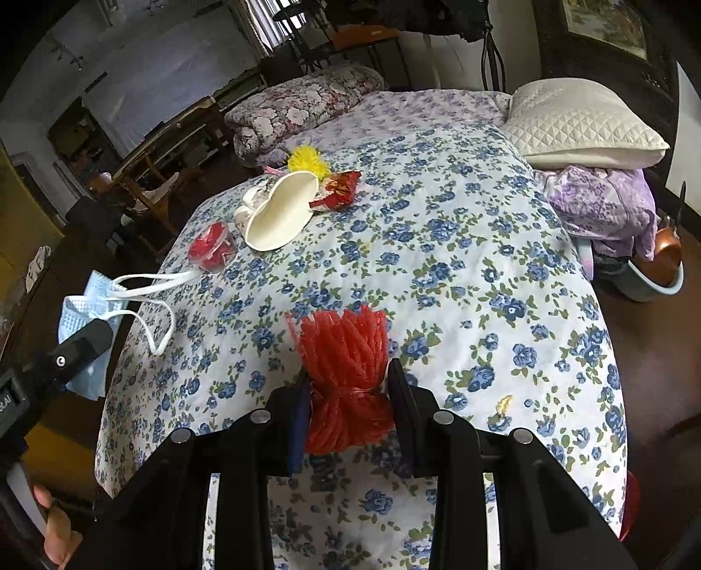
Input: how far away is the spot at column 488, row 470 from the camera in this shot
(Unit: mm)
Output: Roughly 66 millimetres from the viewpoint.
Input: How far away from the viewer does the spot at column 213, row 165 sit in mm?
Output: 2391 millimetres or so.
Input: I need to know which is nearer the camera, the spot at column 539, row 318 or the spot at column 321, row 122.
Output: The spot at column 539, row 318 is closer.
